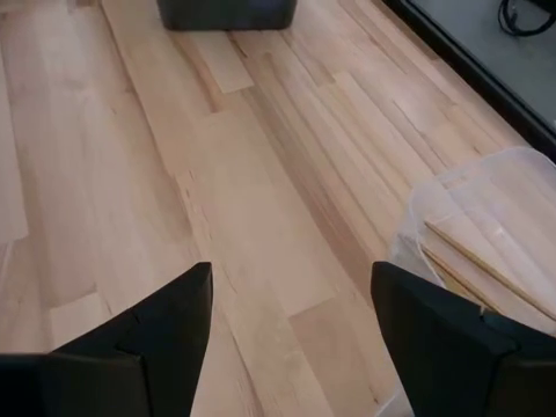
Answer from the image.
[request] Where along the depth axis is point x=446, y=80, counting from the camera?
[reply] Close to 48.6 cm.
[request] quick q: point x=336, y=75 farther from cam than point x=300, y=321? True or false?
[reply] true
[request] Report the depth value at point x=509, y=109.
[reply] It's roughly 45.0 cm from the lens.
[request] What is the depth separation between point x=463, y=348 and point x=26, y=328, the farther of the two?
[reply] It's 22.4 cm farther away.
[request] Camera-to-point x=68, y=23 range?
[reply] Around 49.3 cm.
